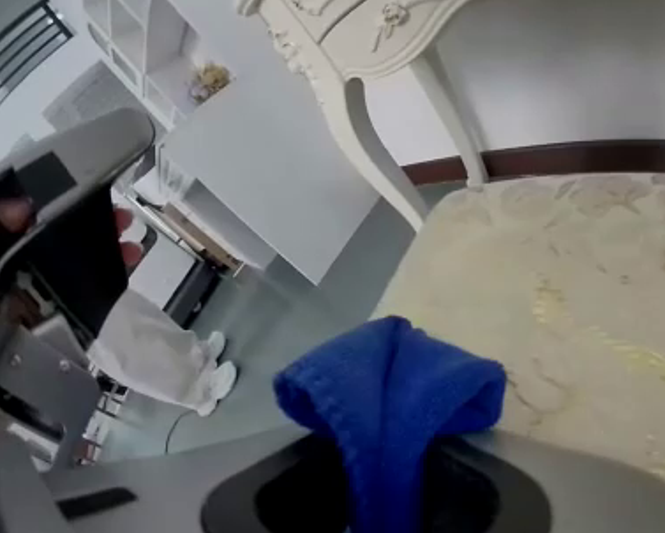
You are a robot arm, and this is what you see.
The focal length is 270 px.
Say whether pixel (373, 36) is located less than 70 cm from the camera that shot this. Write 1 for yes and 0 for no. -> 1
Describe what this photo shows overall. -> A gripper holds a blue cloth beside a padded, cream-coloured seat with a floral pattern. Behind it are an ornate off-white piece of furniture with curved legs, plain white furniture and shelves. On the left, a person in pale trousers and white shoes is partly hidden by grey and black equipment.
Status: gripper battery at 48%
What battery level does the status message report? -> 48%
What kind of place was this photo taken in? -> It was taken in an indoor room with a grey-green floor and pale furniture.
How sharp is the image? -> Somewhat soft and slightly blurry
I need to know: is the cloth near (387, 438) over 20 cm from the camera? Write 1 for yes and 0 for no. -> 0
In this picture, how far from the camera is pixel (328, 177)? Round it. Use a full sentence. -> From the viewpoint of this photo, pixel (328, 177) is 107 cm away.
